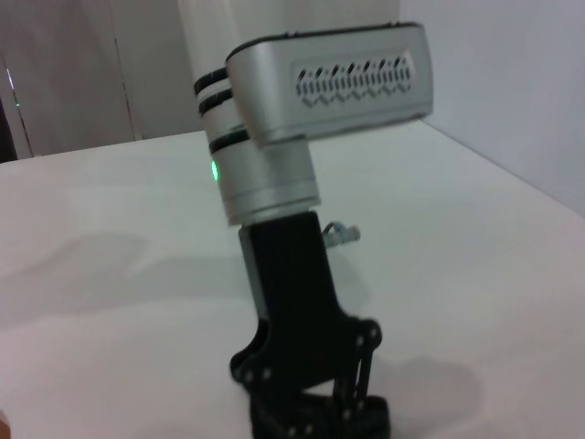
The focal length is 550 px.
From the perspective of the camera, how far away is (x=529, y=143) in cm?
63.8

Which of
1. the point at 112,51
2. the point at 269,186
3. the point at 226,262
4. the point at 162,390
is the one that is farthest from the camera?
the point at 112,51

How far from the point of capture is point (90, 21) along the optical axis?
67.38 inches

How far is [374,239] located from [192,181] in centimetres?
23.1

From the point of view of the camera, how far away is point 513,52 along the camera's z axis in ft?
2.076

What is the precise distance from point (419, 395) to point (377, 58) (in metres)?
0.240

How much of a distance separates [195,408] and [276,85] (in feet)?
0.775

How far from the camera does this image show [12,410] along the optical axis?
0.377 m

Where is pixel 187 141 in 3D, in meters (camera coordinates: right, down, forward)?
(-0.148, -0.107, 0.742)

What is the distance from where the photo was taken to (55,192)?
0.626 meters

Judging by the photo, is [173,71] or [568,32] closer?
[568,32]

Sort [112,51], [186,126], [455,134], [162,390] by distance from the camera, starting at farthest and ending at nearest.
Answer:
[186,126] → [112,51] → [455,134] → [162,390]

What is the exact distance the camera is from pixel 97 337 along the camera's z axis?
17.16 inches

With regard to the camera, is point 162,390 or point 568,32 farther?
point 568,32

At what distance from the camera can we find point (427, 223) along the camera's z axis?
0.581 m

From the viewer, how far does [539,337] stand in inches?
17.43

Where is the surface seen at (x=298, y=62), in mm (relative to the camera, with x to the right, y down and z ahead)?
(0, -73, 254)

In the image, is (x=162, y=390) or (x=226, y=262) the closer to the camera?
(x=162, y=390)

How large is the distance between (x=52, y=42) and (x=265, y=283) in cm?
169.0

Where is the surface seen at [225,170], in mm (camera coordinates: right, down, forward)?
(-38, -26, 286)

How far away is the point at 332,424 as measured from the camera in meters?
0.285

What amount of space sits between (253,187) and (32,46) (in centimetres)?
167.0

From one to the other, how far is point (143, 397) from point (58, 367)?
0.243 ft
